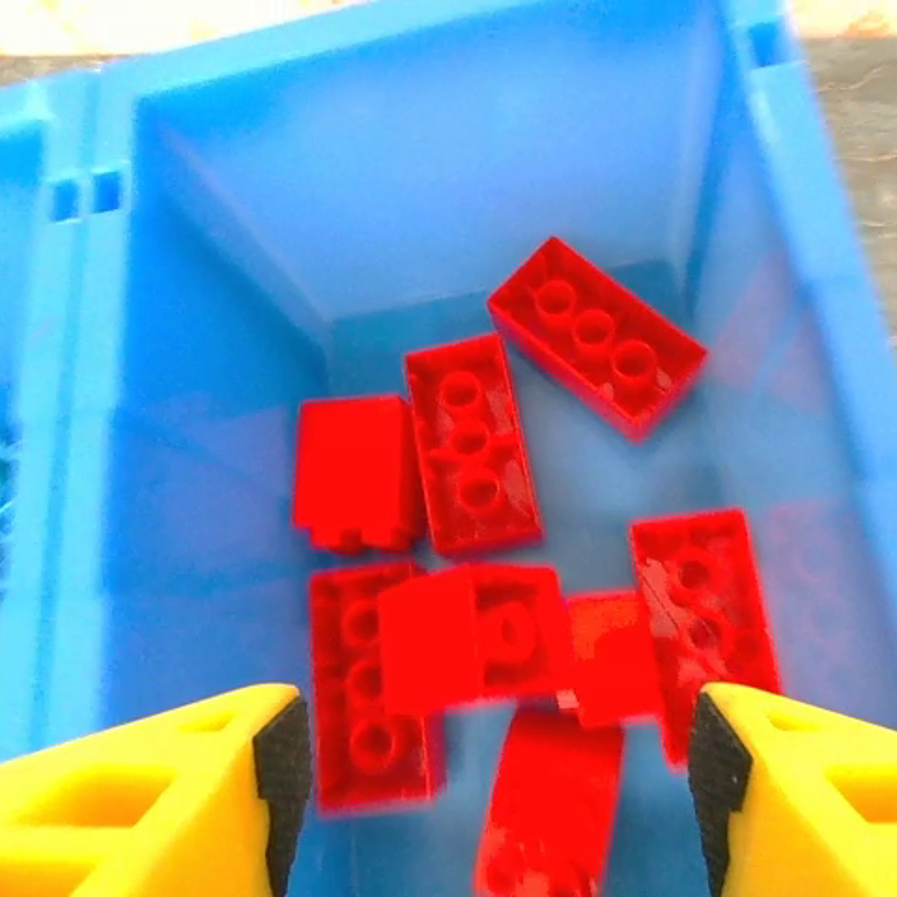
Query: If the glossy red brick seen at column 696, row 559 were mistakenly moved to exactly where the red lego seen at column 561, row 309 is, would it shift to the right or left?
Result: left
Query: To move the glossy red brick seen at column 696, row 559 to the centre of the picture, should it be slid right or left?
Result: left
